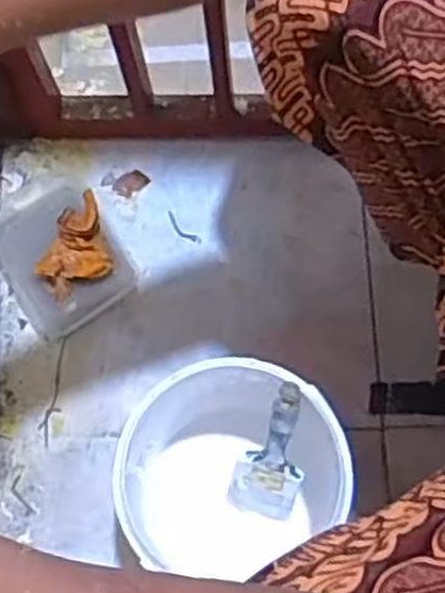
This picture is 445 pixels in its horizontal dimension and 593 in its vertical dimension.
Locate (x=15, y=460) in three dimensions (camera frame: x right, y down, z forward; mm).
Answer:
(-214, 169, 839)

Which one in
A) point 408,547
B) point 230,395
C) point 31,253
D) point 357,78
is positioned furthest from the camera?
point 31,253

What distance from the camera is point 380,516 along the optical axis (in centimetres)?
47.9

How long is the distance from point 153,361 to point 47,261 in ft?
0.52

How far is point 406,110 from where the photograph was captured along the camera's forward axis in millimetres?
545

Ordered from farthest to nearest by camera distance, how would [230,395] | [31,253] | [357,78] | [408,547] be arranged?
[31,253] → [230,395] → [357,78] → [408,547]

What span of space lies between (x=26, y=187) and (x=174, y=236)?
180mm

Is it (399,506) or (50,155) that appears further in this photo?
(50,155)

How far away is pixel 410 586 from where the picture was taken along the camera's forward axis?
0.43 m

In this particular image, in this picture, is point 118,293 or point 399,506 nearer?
point 399,506

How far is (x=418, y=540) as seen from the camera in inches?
17.91

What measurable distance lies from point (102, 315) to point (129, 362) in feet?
0.19

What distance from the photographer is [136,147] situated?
0.94 metres

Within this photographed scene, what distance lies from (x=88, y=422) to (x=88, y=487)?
0.215 ft

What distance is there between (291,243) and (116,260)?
193mm

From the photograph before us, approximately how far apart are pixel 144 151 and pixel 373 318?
324 mm

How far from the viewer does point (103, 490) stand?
2.701 feet

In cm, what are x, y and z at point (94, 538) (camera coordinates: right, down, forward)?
(-12.7, 23.9, 80.8)

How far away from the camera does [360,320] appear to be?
871 mm

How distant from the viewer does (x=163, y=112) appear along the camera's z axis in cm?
90.8

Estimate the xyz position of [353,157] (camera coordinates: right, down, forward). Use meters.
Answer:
(0.096, -0.102, 0.589)

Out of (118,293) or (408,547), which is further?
(118,293)

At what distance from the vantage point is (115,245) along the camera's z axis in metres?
0.89
